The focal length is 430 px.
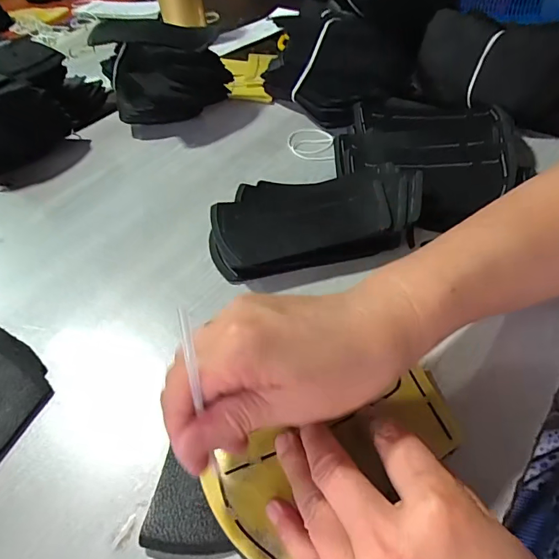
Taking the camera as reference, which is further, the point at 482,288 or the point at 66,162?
the point at 66,162

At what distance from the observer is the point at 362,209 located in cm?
35.2

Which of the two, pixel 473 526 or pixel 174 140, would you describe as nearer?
pixel 473 526

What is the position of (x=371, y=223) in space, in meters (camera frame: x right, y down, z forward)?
(0.073, -0.044, 0.342)

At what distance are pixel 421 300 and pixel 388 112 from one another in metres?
0.30

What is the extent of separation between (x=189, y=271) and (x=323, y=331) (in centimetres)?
19.4

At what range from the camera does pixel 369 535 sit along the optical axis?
6.89 inches

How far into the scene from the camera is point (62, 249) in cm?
39.5

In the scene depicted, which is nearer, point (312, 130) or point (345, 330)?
point (345, 330)

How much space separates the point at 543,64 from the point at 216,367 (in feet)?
1.44

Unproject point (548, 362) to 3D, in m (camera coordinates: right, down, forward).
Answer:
(0.172, 0.053, 0.279)

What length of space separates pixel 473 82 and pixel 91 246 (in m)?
0.42

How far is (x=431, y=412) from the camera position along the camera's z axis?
257 millimetres

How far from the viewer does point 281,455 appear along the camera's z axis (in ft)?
0.79

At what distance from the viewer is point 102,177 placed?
46.8 centimetres

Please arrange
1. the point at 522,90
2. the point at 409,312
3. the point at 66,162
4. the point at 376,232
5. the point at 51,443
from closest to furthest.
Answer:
1. the point at 409,312
2. the point at 51,443
3. the point at 376,232
4. the point at 522,90
5. the point at 66,162

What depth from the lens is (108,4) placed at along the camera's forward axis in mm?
916

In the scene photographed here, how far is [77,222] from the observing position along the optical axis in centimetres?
42.0

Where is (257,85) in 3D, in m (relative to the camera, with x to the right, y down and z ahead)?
(-0.029, -0.261, 0.586)

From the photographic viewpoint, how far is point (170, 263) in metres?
0.37

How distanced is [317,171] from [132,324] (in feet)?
0.81

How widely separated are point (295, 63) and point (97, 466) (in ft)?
1.46

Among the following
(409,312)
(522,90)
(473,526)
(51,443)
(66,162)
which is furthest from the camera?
(66,162)
